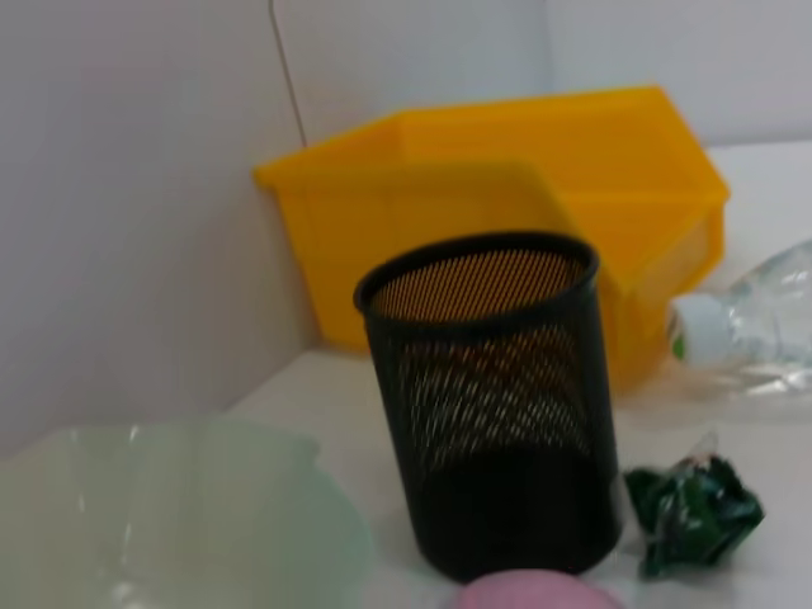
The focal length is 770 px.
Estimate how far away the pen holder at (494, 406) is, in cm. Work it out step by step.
True span ≈ 7.7 cm
Edge pixels: (387, 417), (609, 396)
Span in the image = √((609 − 387)² + (417 − 396)²) = 223 px
Distance from the camera = focal length × true span ÷ span in the image = 770 × 7.7 ÷ 223 = 26.6 cm
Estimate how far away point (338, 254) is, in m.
0.433
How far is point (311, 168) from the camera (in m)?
0.413
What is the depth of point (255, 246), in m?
0.442
